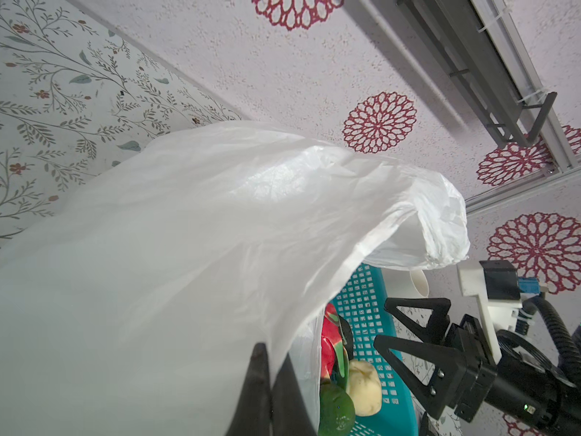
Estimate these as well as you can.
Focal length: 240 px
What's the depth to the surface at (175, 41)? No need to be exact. ~464 mm
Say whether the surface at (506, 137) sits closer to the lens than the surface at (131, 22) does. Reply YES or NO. NO
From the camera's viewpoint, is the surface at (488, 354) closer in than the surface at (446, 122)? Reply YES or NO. YES
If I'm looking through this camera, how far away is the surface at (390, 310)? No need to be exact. ~369 mm
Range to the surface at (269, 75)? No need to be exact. ~523 mm
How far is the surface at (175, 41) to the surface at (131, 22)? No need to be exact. ~79 mm
